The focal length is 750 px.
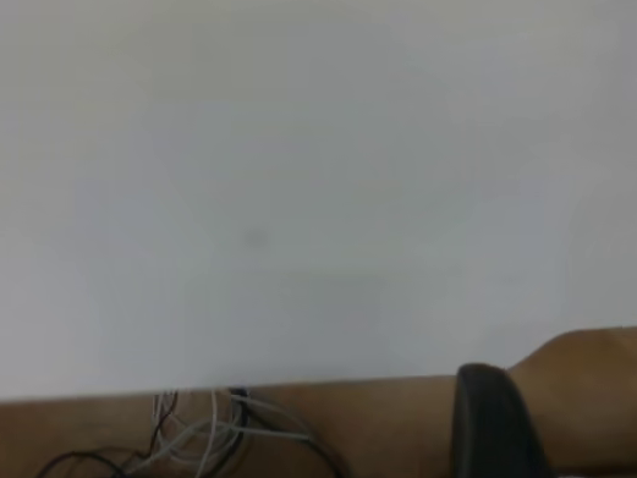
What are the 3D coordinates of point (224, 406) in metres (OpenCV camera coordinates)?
(-0.180, 0.322, 1.434)

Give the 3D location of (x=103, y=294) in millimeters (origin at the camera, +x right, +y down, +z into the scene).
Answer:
(-146, 38, 511)

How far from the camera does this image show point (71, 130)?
53.0cm

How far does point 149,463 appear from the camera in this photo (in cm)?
142.5

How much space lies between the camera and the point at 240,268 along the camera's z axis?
0.51 meters

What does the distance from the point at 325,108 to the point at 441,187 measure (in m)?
0.10

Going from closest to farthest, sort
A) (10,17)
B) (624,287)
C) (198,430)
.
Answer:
(624,287), (10,17), (198,430)

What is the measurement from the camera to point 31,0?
54.7 centimetres

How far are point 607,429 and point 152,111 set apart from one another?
1179mm

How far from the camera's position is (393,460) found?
1.40m

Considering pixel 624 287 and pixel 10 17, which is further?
pixel 10 17

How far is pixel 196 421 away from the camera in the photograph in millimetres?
1433

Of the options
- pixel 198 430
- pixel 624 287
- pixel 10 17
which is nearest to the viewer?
pixel 624 287

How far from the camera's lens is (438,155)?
0.51m

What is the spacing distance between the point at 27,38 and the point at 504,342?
395 mm

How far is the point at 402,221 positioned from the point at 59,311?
0.790 ft

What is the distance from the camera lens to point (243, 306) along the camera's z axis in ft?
1.65

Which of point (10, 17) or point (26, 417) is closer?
point (10, 17)

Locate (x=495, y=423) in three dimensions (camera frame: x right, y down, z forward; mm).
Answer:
(24, 25, 102)

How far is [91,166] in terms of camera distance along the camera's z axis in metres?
0.53

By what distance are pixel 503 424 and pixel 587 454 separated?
1431mm

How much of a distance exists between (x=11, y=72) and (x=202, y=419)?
39.69 inches
